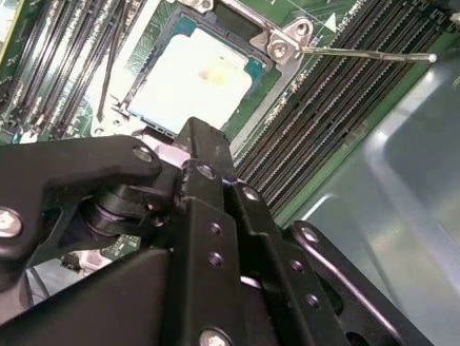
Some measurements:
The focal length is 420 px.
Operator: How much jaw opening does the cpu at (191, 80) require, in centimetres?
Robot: 4.4 cm
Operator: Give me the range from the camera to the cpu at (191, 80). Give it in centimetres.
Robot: 19.5 cm
